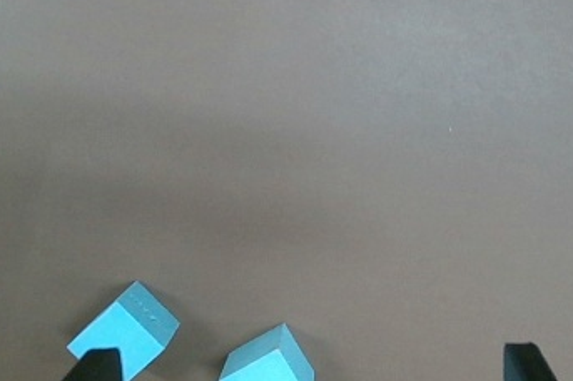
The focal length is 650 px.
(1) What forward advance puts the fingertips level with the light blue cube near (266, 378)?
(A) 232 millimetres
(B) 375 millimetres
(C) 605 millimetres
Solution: B
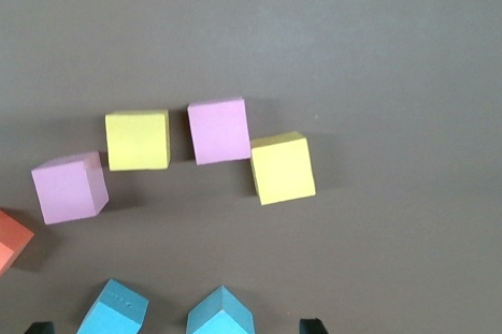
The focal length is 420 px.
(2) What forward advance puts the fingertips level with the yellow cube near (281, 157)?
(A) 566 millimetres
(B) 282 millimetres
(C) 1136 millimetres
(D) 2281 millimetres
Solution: B
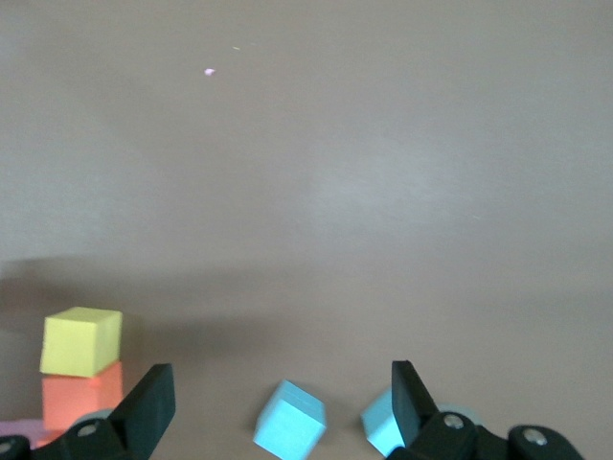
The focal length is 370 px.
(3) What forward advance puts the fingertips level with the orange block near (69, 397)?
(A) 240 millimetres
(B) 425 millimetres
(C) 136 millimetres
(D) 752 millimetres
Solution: A
